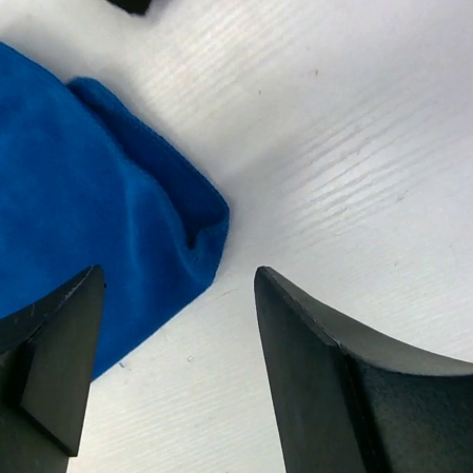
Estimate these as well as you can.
the blue cloth seen at 32,180 from gripper fingertips (cm) = 11.1
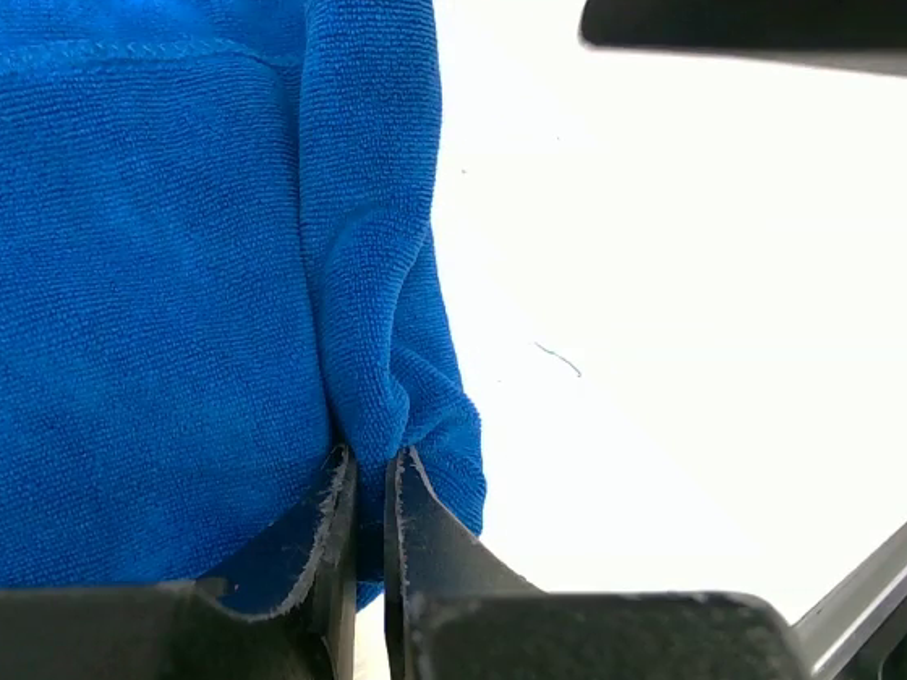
the blue cloth seen at 164,287 from gripper fingertips (cm) = 6.1
